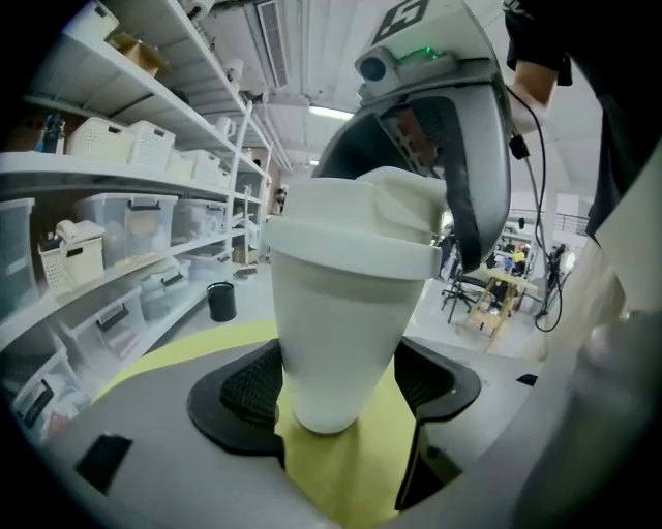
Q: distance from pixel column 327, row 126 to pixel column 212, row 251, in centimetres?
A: 314.4 centimetres
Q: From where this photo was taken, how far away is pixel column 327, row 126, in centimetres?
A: 256.4 centimetres
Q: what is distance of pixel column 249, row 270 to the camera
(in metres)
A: 1.841 metres
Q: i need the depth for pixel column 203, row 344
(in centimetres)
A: 17.2 centimetres
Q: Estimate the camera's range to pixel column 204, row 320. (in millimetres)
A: 1003 millimetres
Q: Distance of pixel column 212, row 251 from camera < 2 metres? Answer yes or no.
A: Yes
